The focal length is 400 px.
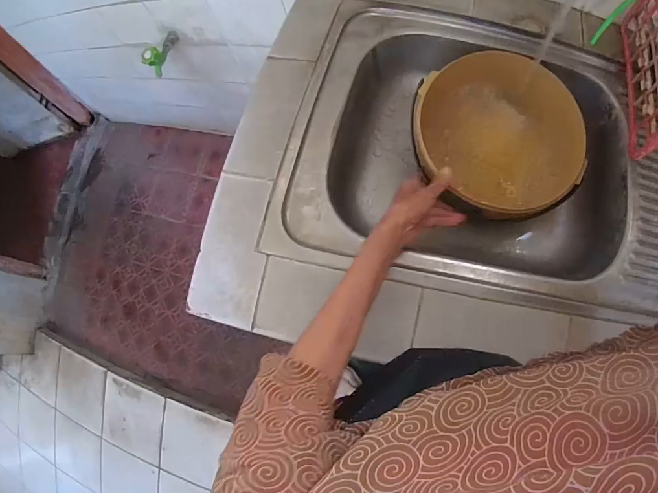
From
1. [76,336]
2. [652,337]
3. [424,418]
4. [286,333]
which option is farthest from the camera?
[76,336]

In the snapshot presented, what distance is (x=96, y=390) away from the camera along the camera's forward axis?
1.375 meters

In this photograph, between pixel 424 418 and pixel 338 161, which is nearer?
pixel 424 418

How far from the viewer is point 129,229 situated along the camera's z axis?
160.7 cm

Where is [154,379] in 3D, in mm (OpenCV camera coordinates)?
(-736, 540, 1472)

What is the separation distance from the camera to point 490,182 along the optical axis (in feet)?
1.927

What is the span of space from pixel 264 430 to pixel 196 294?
26.5 cm

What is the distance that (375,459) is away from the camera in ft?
0.790

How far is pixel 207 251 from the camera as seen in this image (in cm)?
52.5

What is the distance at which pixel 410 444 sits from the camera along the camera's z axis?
248 millimetres

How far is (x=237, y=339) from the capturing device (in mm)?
1384

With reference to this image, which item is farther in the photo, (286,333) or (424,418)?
(286,333)

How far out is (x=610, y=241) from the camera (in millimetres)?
490

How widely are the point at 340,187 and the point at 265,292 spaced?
7.43 inches

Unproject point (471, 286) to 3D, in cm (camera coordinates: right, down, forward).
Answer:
(17.3, 5.0, 46.4)

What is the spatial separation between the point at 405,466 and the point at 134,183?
5.831 ft

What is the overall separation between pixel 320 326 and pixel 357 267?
7.3cm

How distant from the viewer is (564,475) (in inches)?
5.59

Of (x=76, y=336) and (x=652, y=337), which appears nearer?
(x=652, y=337)

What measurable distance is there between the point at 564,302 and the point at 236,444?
414 millimetres

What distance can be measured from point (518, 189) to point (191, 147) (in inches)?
56.71

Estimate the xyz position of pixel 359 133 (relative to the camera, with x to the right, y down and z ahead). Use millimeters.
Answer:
(46, -180, 619)

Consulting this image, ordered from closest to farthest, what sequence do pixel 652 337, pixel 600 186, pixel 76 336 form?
pixel 652 337 < pixel 600 186 < pixel 76 336
